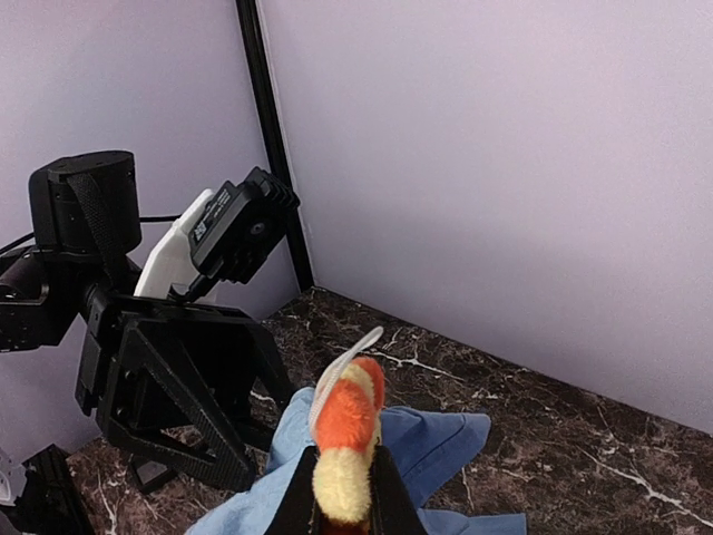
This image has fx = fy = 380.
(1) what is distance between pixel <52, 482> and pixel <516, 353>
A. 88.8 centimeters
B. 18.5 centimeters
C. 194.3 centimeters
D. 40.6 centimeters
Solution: A. 88.8 centimeters
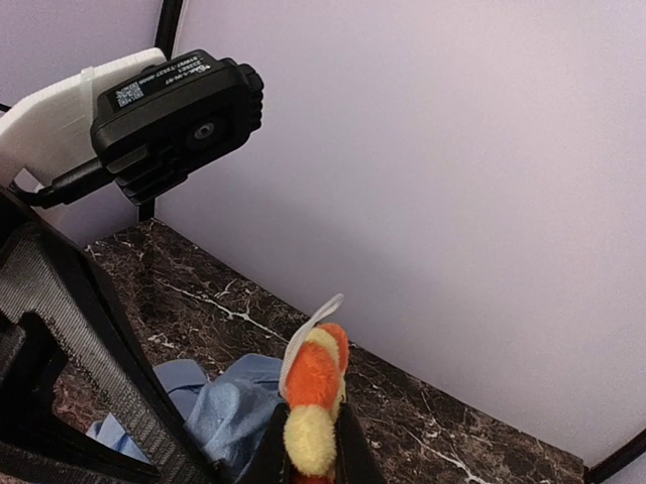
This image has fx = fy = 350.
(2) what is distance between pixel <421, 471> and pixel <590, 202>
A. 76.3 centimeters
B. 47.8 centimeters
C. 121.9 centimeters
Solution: B. 47.8 centimeters
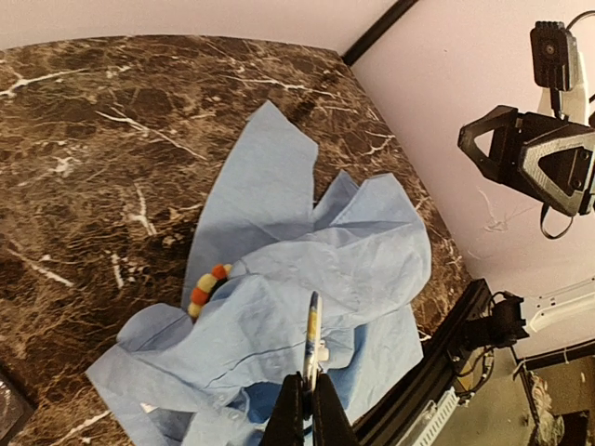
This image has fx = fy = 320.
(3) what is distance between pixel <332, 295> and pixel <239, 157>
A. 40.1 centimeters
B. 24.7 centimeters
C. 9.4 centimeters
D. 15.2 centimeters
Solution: B. 24.7 centimeters
